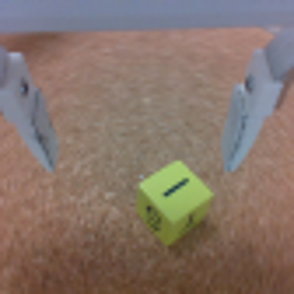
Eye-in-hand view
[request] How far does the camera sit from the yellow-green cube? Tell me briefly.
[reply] 9 inches from the camera.
